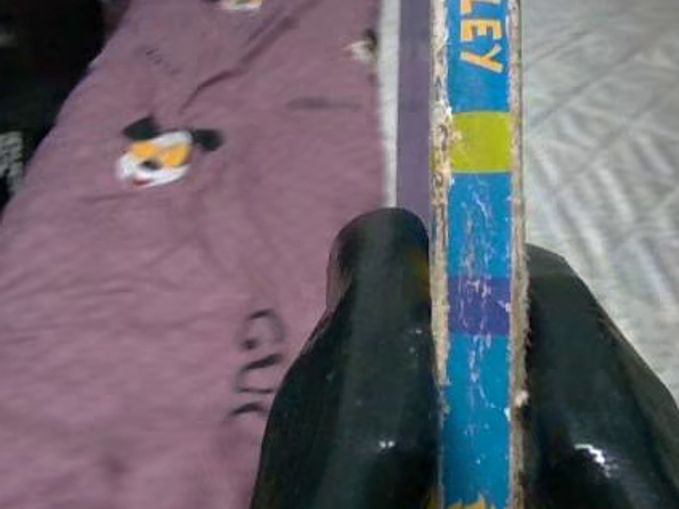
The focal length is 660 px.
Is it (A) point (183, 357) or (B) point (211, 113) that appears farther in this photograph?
(B) point (211, 113)

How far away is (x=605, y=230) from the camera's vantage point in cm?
63.8

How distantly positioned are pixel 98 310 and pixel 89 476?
20.0 cm

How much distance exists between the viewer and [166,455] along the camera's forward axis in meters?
0.412

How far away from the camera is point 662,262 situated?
1.952 feet

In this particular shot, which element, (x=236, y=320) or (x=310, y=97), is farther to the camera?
(x=310, y=97)

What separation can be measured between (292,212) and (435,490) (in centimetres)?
62.4

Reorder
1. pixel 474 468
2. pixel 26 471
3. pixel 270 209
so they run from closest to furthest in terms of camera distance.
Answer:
pixel 474 468
pixel 26 471
pixel 270 209

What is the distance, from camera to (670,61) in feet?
2.928

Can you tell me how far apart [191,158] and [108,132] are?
13.9cm

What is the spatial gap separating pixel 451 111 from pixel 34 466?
49.9cm

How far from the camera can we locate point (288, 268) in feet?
2.023

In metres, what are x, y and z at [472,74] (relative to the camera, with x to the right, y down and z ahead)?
(0.014, -0.018, 0.065)

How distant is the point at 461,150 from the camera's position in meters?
0.064

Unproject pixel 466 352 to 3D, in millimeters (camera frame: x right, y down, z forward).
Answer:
(12, 9, 62)

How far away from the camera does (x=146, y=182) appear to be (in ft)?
2.500

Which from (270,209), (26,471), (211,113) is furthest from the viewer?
(211,113)

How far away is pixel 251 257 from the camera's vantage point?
2.091ft

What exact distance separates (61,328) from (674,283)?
54.7 cm

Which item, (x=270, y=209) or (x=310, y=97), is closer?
(x=270, y=209)

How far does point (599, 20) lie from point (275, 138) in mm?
606

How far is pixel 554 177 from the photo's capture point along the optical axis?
710 mm

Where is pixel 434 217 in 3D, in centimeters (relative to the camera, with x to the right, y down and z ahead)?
(0.9, -0.4, 6.4)
